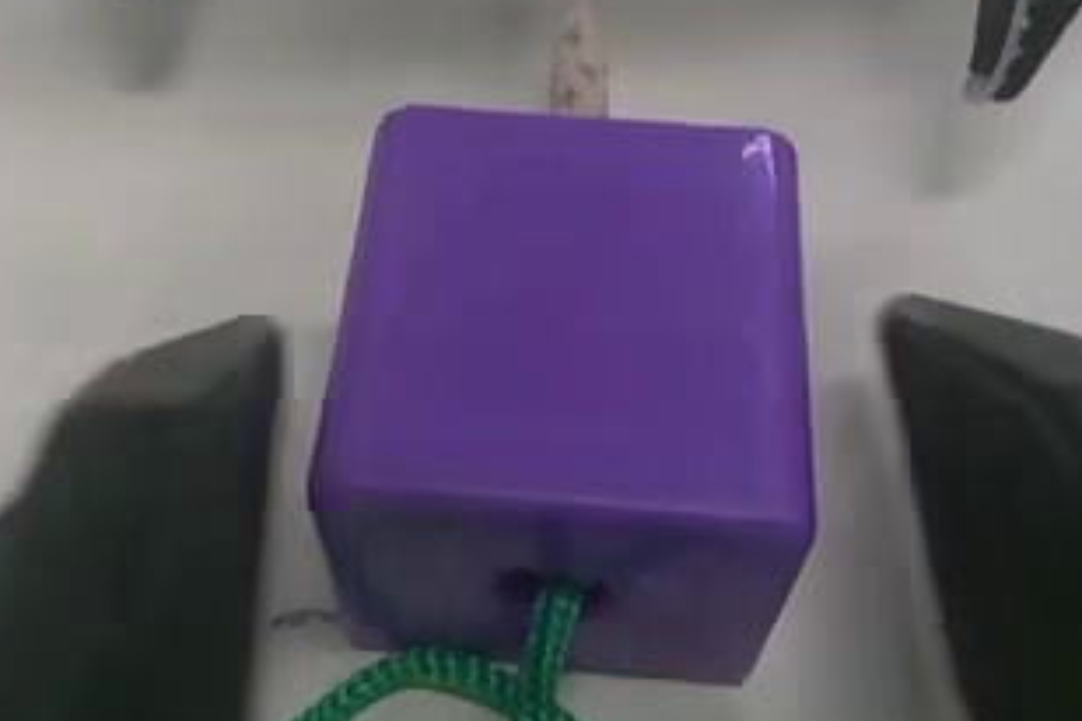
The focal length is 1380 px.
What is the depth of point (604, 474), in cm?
8.1
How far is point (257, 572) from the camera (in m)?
0.091
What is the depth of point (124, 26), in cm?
13.4
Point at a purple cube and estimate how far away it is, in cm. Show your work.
Pixel: (569, 386)
Edge pixels: (331, 375), (806, 411)
Span in pixels = sqrt((806 - 331)^2 + (411 - 375)^2) = 476 px
Actual span: about 2.9 cm
Depth = focal length * actual span / span in pixels = 1380 * 2.9 / 476 = 8.4 cm
